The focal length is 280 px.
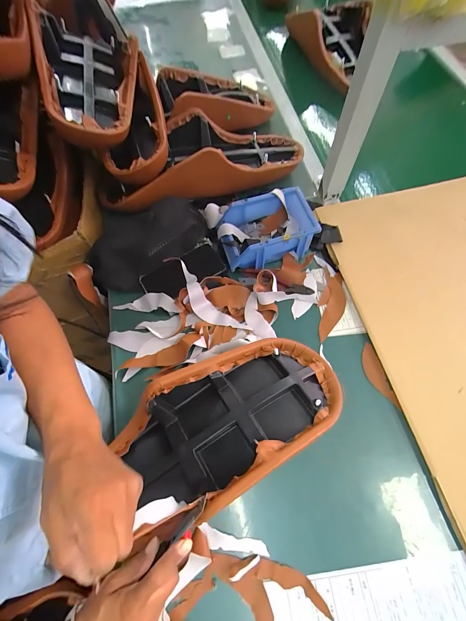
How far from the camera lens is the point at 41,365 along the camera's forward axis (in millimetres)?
269

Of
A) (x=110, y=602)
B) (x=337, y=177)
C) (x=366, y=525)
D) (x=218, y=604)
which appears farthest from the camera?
(x=337, y=177)

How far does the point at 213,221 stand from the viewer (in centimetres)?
66.5

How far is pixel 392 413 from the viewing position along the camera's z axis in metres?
0.465

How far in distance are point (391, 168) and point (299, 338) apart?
1.678 m

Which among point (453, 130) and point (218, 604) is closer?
point (218, 604)

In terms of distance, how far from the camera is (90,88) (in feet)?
1.773

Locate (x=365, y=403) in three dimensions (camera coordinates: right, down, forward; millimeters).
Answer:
(232, 166, 478)

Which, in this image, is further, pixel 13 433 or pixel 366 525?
pixel 366 525

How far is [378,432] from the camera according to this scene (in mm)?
454

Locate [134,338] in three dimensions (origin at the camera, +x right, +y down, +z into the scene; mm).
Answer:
(-189, 58, 531)

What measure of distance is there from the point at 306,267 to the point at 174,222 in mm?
285

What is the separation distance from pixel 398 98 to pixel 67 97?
1490mm

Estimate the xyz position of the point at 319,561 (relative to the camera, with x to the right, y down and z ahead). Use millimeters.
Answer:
(124, 363, 375)

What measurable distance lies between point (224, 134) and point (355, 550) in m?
0.867

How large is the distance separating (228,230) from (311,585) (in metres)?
0.612

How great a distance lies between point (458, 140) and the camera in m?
1.548

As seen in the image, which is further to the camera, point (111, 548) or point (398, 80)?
point (398, 80)

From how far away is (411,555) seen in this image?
0.369m

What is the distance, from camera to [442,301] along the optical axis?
21.80 inches

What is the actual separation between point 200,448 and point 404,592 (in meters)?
0.340

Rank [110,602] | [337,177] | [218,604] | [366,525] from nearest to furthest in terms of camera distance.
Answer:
[110,602] → [218,604] → [366,525] → [337,177]

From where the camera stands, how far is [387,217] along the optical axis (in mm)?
617
